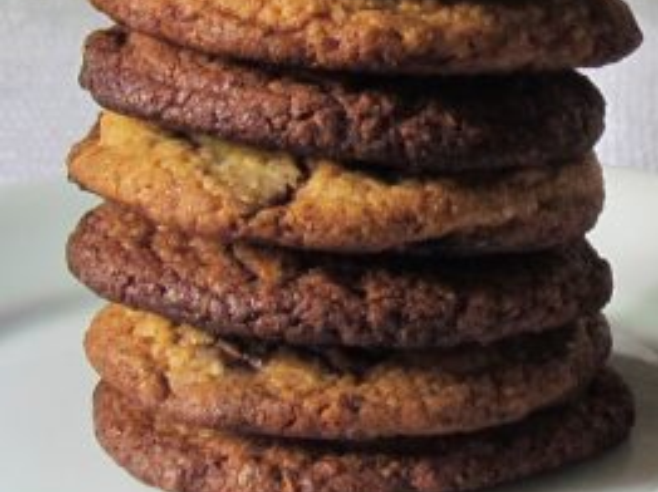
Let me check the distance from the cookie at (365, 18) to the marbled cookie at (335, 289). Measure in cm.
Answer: 3.9
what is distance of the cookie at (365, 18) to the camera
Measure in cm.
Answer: 53.7
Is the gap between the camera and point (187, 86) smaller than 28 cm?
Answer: no
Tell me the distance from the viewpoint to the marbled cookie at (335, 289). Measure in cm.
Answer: 54.6
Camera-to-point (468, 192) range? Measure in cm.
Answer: 54.8
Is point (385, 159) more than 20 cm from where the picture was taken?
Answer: yes
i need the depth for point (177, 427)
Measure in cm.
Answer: 56.2
